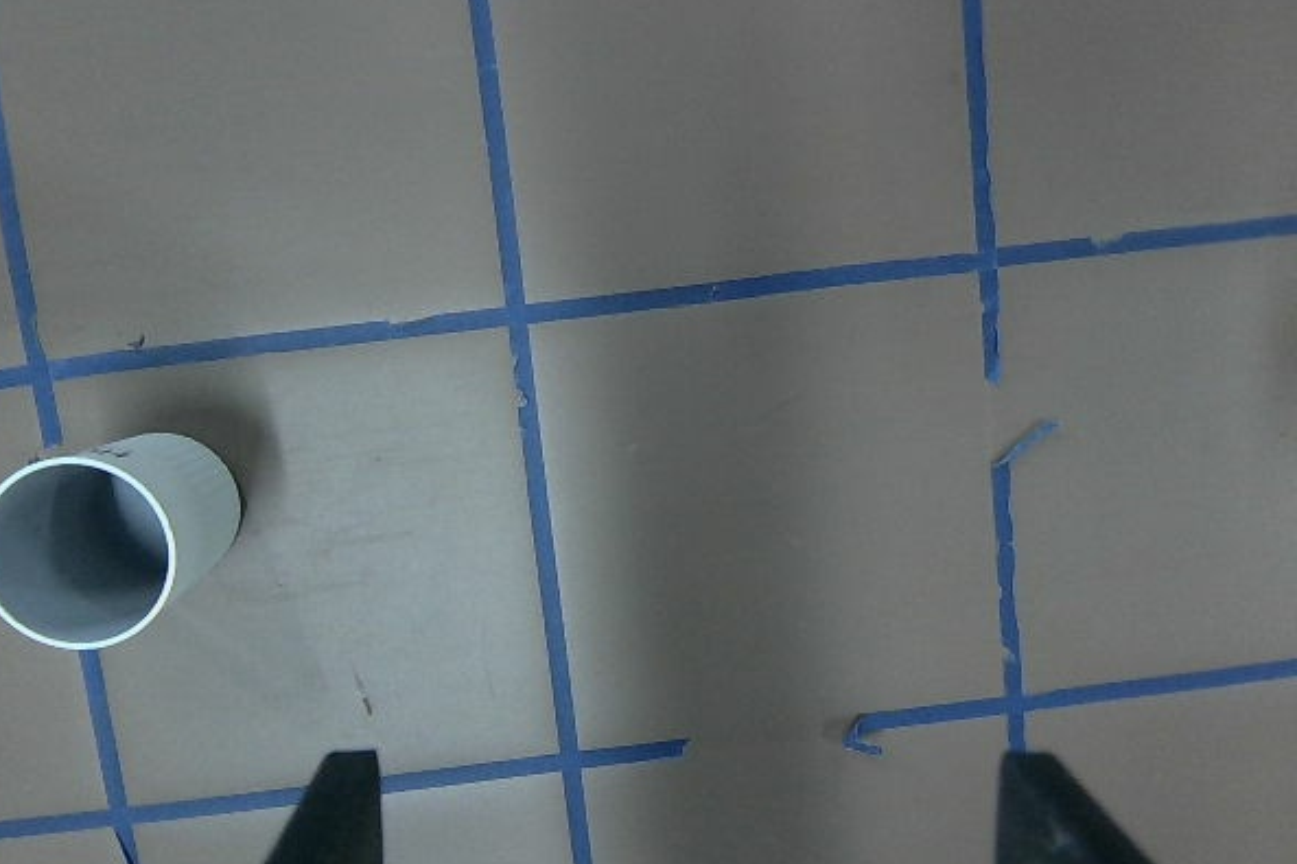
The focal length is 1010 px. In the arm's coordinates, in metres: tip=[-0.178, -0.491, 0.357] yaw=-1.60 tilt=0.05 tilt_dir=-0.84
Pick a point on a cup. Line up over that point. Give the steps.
Cup: at (99, 534)
Where the gripper would land: (607, 469)
Gap right in the image ~ -0.259 m
Gap up in the image ~ -0.028 m
Image right, in the arm's axes = (cos(yaw), sin(yaw)) = (cos(-1.60), sin(-1.60)) = (-0.029, -1.000)
Image up, in the arm's axes = (-sin(yaw), cos(yaw)) = (1.000, -0.029)
Move = gap right * image right + gap up * image up = -0.259 * (-0.029, -1.000) + (-0.028) * (1.000, -0.029) = (-0.020, 0.260) m
Goal = tip + move = (-0.178, -0.491) + (-0.020, 0.260) = (-0.198, -0.231) m
Length of the move = sqrt((-0.020)**2 + 0.260**2) = 0.261 m
Lined up before moving (within 0.02 m)? 0.261 >= 0.02, so no
